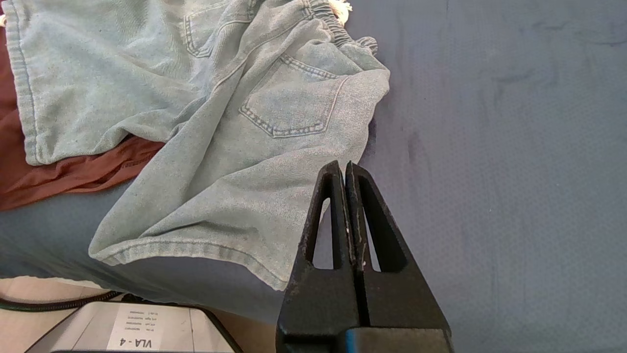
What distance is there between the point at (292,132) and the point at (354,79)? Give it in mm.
roughly 105 mm
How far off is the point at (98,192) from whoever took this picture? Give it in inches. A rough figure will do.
Around 16 in.
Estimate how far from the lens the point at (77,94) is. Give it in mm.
Approximately 414 mm.
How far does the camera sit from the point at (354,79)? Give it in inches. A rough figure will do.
Around 16 in.
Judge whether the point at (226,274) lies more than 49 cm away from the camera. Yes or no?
no
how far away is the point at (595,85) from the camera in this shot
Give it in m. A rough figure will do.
0.49 m.
